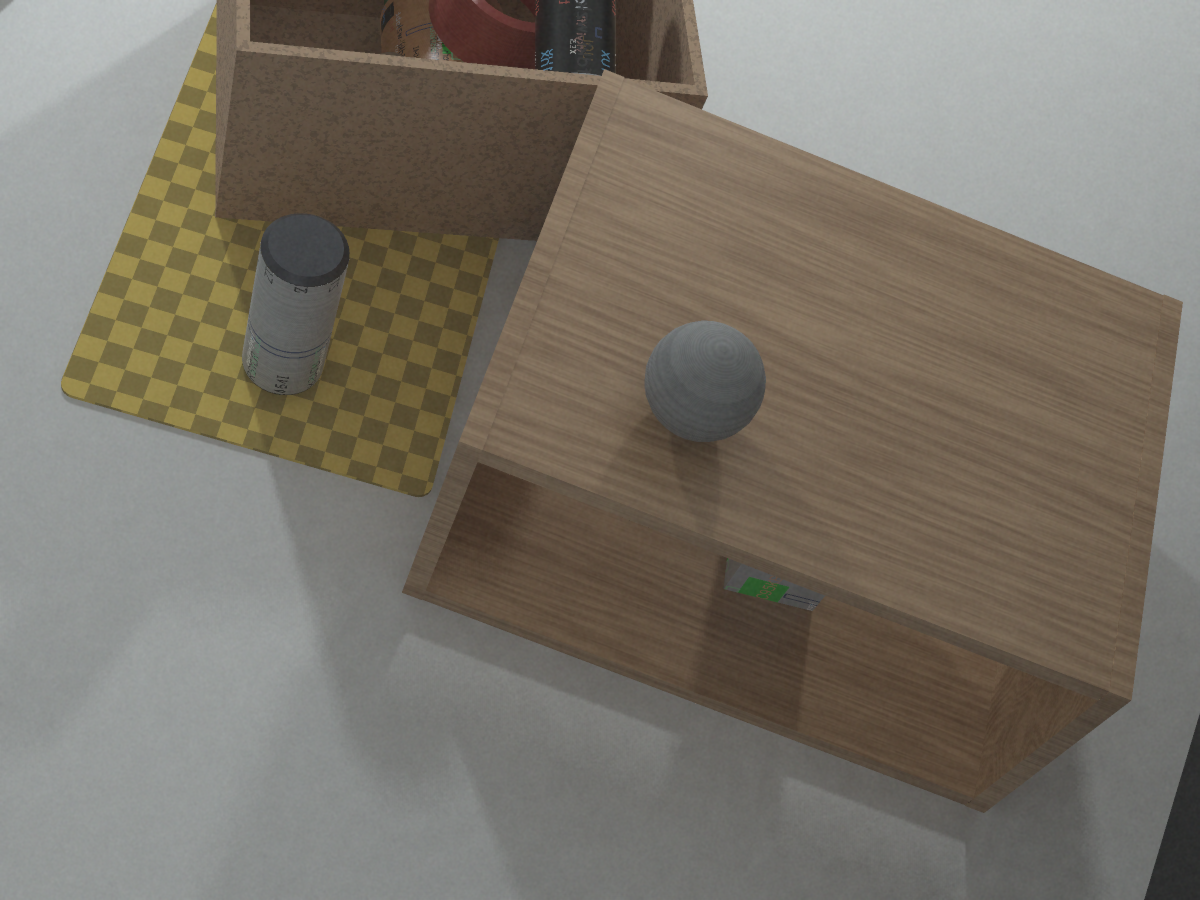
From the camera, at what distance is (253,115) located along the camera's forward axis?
3.843 ft

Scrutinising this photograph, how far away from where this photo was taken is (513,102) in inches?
46.63

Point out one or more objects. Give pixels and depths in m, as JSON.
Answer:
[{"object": "can", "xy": [294, 302], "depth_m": 1.109}]

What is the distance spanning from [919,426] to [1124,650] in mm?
172

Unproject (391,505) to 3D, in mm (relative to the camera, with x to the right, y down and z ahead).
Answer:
(-134, 36, 1189)

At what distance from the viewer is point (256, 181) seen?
1.230m

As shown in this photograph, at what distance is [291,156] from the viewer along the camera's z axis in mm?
1211

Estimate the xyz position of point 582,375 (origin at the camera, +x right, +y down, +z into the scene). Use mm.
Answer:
(-10, -42, 1041)

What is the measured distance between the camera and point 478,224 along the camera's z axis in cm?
129.6

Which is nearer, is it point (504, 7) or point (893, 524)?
point (893, 524)

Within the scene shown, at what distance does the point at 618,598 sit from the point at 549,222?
9.86 inches

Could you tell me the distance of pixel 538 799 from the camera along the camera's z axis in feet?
3.660

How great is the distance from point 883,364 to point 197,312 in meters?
0.451

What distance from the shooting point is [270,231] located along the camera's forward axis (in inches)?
43.43

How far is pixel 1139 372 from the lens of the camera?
114.7cm

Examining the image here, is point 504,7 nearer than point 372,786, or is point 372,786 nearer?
point 372,786

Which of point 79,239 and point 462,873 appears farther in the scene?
point 79,239

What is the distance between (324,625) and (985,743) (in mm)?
429
